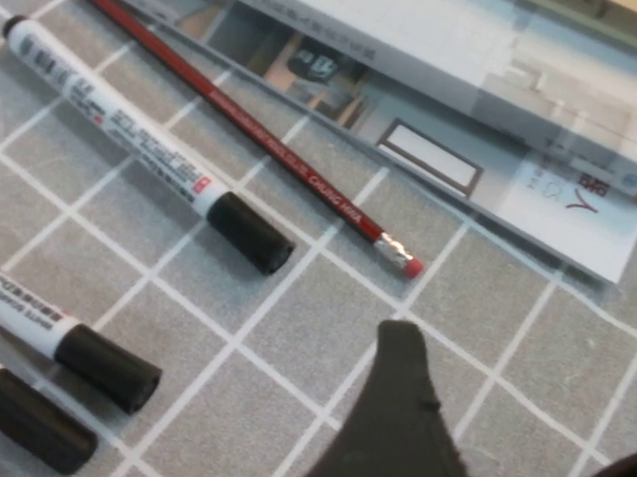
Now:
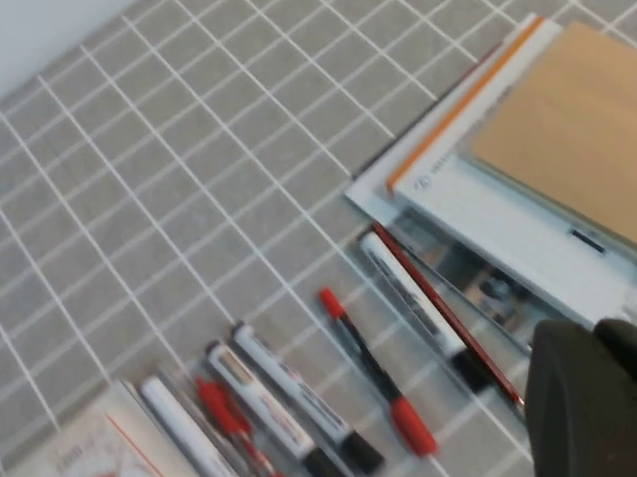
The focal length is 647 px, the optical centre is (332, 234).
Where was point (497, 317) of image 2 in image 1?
[324, 107]
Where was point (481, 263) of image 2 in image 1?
[283, 31]
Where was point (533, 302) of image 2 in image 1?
[376, 81]
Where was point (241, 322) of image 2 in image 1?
out of view
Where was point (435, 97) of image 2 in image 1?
out of view
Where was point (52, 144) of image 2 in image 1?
out of view
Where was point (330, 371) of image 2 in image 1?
[22, 233]
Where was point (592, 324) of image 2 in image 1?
[473, 92]
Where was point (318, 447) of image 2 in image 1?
[0, 371]
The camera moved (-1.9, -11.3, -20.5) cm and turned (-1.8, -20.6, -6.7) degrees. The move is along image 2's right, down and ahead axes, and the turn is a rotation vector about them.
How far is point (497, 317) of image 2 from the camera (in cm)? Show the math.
In image 1: (324, 107)
Lens distortion: small
Without the rotation = (324, 107) rotated by (1.8, 20.6, 6.7) degrees = (584, 90)
Disparity in y = 90 - 317 = -227 px
Pixels from centre = 90 - 234 = -144 px
Depth = (focal length * move down - pixels from centre * move ahead) / disparity = (647 * (-11.3) - (-144) * (-20.5)) / (-227) = (-7311.1 - 2952) / (-227) = -10263.1 / (-227) = 45.2 cm
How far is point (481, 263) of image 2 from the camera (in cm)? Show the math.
In image 1: (283, 31)
Lens distortion: small
Without the rotation = (283, 31) rotated by (1.8, 20.6, 6.7) degrees = (548, 8)
Disparity in y = 8 - 263 = -255 px
Pixels from centre = 8 - 234 = -226 px
Depth = (focal length * move down - pixels from centre * move ahead) / disparity = (647 * (-11.3) - (-226) * (-20.5)) / (-255) = (-7311.1 - 4633) / (-255) = -11944.1 / (-255) = 46.8 cm
